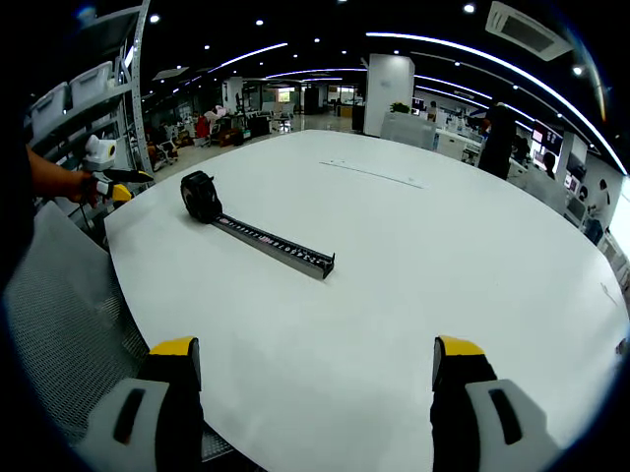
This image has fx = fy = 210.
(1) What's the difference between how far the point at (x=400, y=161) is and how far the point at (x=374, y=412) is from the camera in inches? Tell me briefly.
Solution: Roughly 20.3 inches.
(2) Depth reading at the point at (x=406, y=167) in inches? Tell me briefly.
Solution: That's 23.3 inches.
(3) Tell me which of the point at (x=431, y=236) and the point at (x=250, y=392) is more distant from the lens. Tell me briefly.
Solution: I think the point at (x=431, y=236).
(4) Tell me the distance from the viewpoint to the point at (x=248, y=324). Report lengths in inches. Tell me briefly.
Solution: It's roughly 7.6 inches from the lens.
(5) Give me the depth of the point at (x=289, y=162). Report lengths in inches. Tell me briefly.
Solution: The point at (x=289, y=162) sits about 23.1 inches away.
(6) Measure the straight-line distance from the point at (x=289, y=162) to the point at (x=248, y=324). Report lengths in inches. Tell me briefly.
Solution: 20.1 inches or so.
